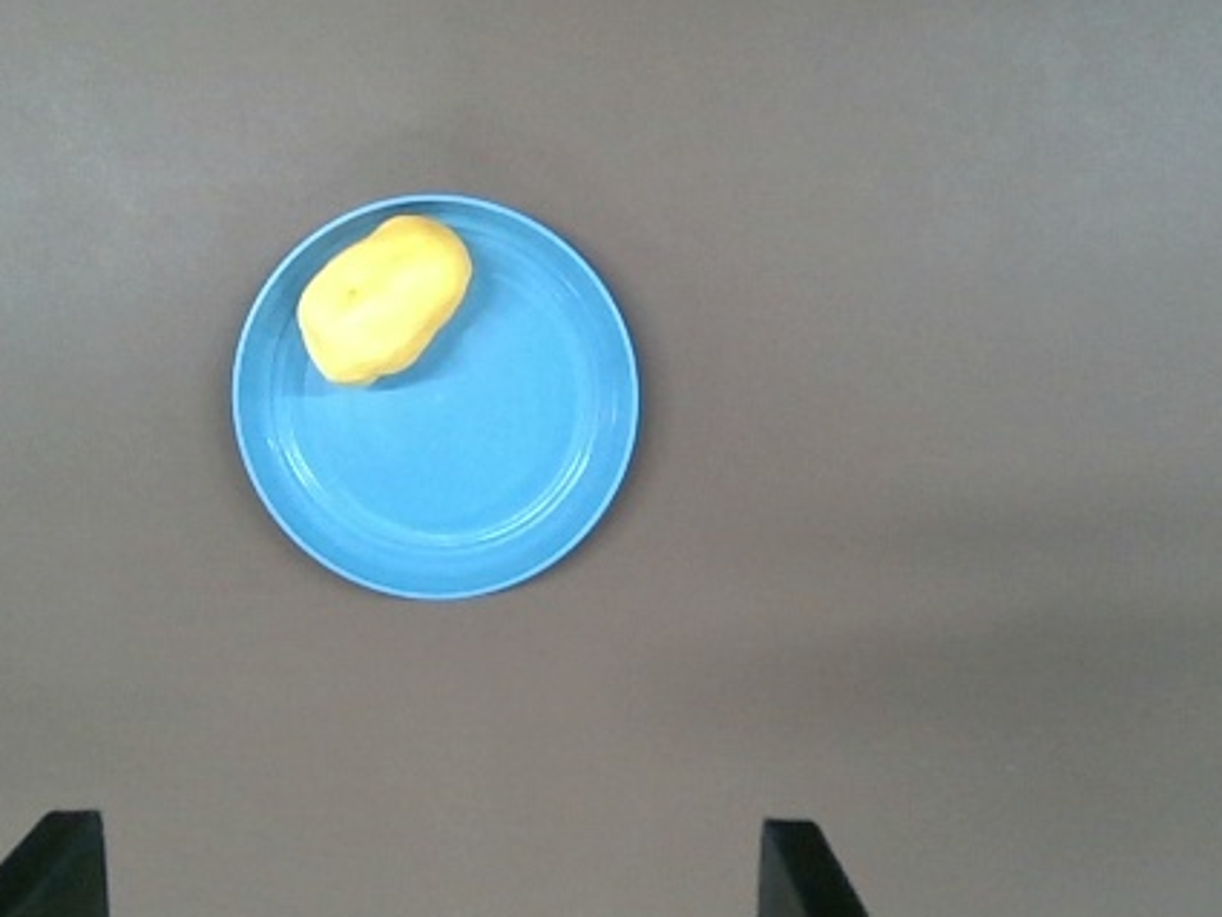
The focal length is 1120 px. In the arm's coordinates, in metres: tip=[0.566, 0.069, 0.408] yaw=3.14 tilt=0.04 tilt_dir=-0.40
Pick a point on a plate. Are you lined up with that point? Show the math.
Plate: pixel (484, 461)
Spot straight below the gripper: (516, 473)
Error right in the image ≈ -0.016 m
Error up in the image ≈ 0.007 m
Image right, in the arm's axes = (cos(yaw), sin(yaw)) = (cos(3.14), sin(3.14)) = (-1.000, 0.002)
Image up, in the arm's axes = (-sin(yaw), cos(yaw)) = (-0.002, -1.000)
Move = error right × image right + error up × image up = -0.016 × (-1.000, 0.002) + 0.007 × (-0.002, -1.000) = (0.016, -0.007) m
New position = tip + move = (0.566, 0.069) + (0.016, -0.007) = (0.582, 0.062) m
Length of the move = √(0.016² + (-0.007)²) = 0.017 m
Lined up (within 0.02 m)? 0.017 < 0.02, so yes
